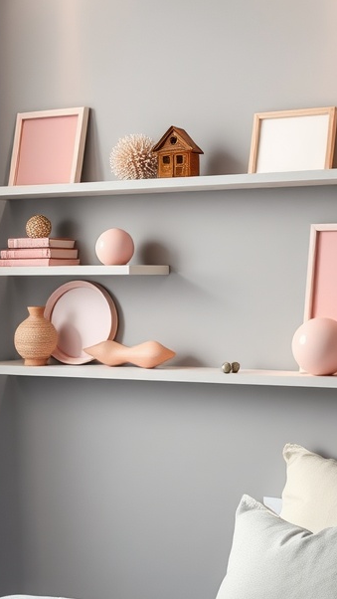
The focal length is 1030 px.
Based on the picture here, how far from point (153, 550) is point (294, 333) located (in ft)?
2.65

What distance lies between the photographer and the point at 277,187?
9.13 ft

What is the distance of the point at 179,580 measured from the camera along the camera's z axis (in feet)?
9.81

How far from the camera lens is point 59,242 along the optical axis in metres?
3.06

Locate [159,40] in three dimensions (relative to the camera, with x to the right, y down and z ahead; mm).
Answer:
(-26, -752, 2996)

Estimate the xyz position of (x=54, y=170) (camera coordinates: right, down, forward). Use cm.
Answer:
(-35, -39, 316)

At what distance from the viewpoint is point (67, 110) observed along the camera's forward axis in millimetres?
3140

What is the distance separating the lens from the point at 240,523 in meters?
2.43

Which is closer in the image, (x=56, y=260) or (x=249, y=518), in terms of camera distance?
(x=249, y=518)

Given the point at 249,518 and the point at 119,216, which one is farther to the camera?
the point at 119,216

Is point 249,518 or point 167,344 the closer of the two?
point 249,518

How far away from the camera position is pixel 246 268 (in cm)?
286

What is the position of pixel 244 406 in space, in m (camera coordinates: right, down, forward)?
(0.21, 0.30, 2.87)

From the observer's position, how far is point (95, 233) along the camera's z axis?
312 centimetres

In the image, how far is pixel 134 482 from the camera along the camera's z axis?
10.1ft

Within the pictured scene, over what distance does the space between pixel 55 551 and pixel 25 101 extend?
1402 millimetres

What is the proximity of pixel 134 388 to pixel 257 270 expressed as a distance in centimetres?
54

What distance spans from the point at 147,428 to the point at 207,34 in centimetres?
115

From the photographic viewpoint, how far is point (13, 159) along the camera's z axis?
3.23 m

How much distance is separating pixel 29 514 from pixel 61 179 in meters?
1.06

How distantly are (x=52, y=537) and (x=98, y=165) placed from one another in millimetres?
1156
